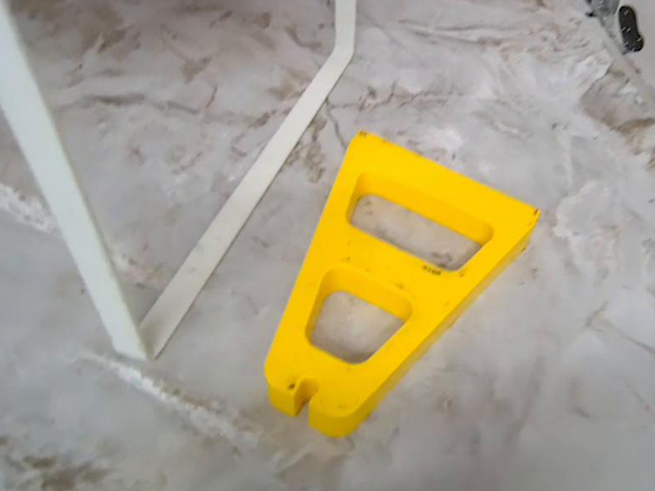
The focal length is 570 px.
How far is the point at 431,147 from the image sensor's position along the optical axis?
0.29 metres

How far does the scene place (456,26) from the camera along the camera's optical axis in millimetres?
368

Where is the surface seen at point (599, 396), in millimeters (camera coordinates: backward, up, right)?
(-205, -56, 106)

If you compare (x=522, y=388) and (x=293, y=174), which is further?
(x=293, y=174)

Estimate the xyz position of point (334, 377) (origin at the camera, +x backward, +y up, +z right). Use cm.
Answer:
(-19.8, -4.1, 0.4)

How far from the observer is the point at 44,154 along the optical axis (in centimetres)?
15.4

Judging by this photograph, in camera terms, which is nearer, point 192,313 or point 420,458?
point 420,458

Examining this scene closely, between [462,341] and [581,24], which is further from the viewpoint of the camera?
[581,24]

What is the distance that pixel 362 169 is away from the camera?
0.26 m

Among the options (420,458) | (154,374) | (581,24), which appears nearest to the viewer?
(420,458)

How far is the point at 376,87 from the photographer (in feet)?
1.06

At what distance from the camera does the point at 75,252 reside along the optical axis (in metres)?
0.18

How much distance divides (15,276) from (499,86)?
25.1 cm

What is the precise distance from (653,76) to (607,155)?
0.590ft

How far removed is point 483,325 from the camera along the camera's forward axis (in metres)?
0.23

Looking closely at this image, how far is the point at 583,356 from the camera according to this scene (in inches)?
8.51

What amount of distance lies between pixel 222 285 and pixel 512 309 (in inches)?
4.63

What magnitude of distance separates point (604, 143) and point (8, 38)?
27.6 centimetres

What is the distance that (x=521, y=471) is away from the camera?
19.1cm

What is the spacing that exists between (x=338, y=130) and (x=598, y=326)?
0.16 metres

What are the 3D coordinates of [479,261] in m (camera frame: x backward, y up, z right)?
(-0.227, -0.006, 0.063)

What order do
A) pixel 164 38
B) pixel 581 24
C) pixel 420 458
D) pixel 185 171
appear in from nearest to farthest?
1. pixel 420 458
2. pixel 185 171
3. pixel 164 38
4. pixel 581 24

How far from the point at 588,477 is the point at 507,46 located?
0.27m
